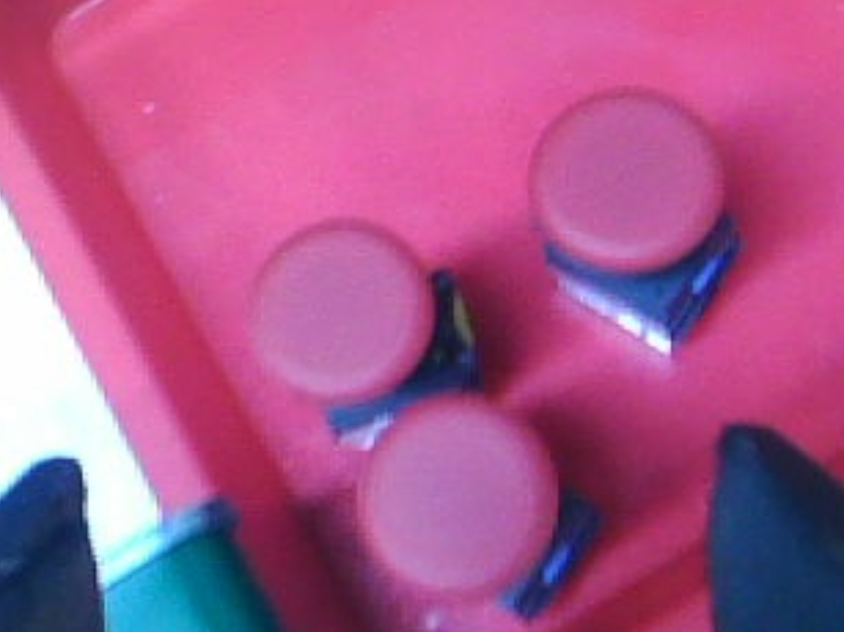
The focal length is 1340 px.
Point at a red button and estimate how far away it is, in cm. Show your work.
Position in the image: (625, 168)
Opposite edges: (531, 181), (724, 181)
Size in the image = 724 - 531 = 193 px
Physical size: about 3.7 cm
Depth = focal length * physical size / size in the image = 1340 * 3.7 / 193 = 25.7 cm
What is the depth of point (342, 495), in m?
0.321
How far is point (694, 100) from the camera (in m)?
0.340
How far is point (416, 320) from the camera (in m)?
0.260
